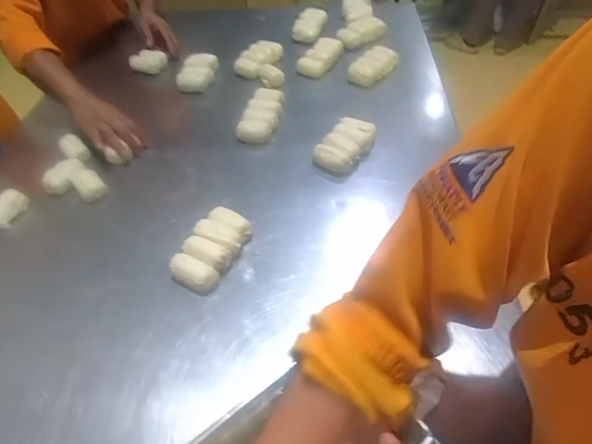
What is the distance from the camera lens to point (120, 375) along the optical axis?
529mm

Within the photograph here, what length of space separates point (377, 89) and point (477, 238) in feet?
2.767

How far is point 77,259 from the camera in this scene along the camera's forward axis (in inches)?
25.43

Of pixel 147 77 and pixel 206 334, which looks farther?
pixel 147 77

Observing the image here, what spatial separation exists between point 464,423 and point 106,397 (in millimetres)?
477

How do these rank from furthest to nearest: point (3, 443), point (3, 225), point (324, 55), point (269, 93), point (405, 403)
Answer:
point (324, 55) → point (269, 93) → point (3, 225) → point (3, 443) → point (405, 403)

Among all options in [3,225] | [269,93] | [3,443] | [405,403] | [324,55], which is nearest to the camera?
[405,403]

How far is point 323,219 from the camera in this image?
0.682 meters

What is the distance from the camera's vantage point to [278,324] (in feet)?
1.876

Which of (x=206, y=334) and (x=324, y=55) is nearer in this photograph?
(x=206, y=334)

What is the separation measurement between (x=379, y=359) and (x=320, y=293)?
1.043ft

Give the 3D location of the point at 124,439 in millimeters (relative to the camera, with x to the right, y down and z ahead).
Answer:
(-226, 287, 493)

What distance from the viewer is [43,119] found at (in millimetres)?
953

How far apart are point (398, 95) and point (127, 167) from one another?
2.379 ft

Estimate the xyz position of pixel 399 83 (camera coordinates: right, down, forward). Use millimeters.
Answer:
(277, -373, 1009)

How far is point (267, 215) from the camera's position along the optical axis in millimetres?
696

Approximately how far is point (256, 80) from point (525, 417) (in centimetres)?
95.5

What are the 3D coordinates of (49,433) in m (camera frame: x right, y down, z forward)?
(-0.326, 0.280, 0.495)

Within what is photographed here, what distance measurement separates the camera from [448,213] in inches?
9.32

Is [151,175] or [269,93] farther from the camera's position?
[269,93]

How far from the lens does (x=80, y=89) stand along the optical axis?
0.818m

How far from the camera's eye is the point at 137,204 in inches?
29.44

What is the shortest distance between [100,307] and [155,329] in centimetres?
10.0
